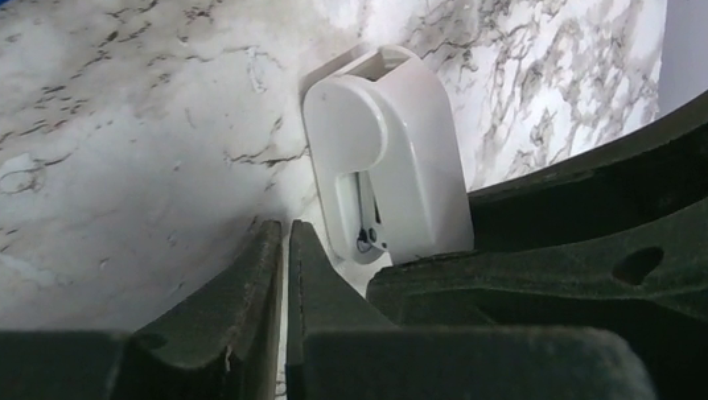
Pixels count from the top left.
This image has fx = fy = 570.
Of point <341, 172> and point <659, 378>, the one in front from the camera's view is point <659, 378>.
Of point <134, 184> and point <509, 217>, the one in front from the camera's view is point <134, 184>.
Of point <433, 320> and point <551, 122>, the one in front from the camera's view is point <433, 320>.
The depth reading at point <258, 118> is 14.0 cm.
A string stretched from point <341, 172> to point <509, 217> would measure 4.8 cm.
